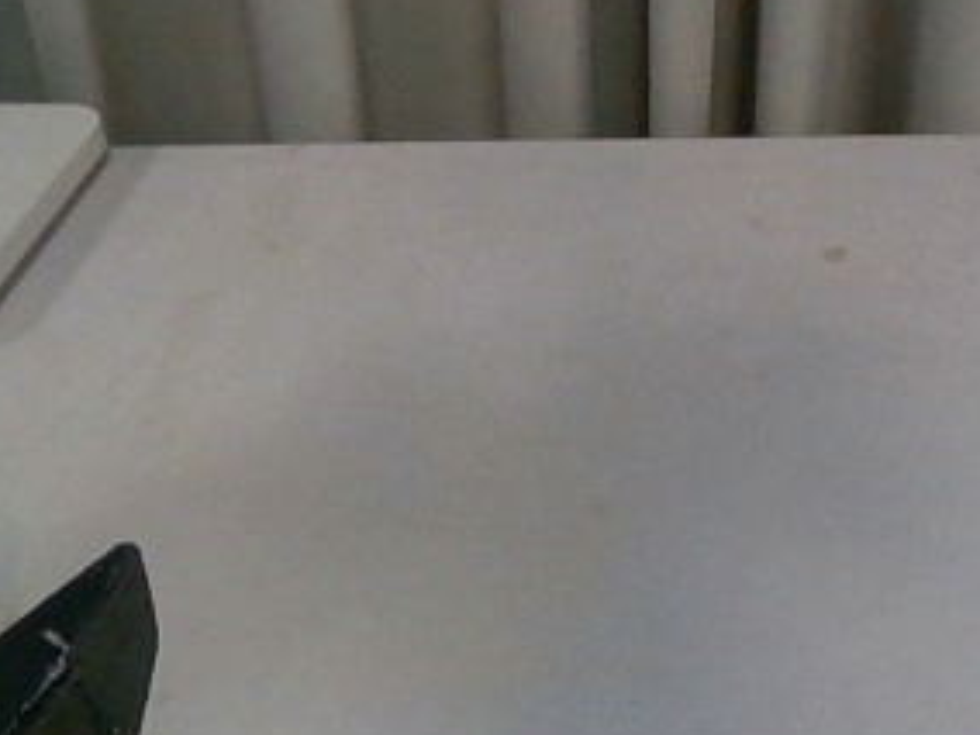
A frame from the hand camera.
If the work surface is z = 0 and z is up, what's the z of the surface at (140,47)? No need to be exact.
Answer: Its height is 3 centimetres.
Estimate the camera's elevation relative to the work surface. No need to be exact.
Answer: It's 25 centimetres up.
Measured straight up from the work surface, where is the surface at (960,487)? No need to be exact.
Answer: Its height is 0 centimetres.
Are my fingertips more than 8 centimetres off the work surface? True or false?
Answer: true
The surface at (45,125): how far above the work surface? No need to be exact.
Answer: It's 2 centimetres up.
